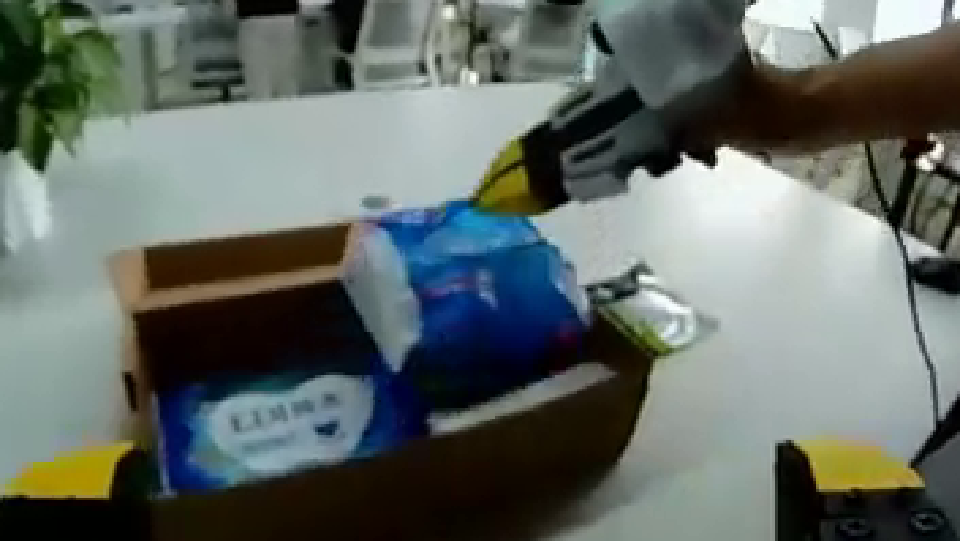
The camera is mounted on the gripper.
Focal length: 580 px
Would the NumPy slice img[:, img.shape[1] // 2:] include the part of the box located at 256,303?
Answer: no
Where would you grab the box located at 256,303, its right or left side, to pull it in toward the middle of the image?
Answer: right
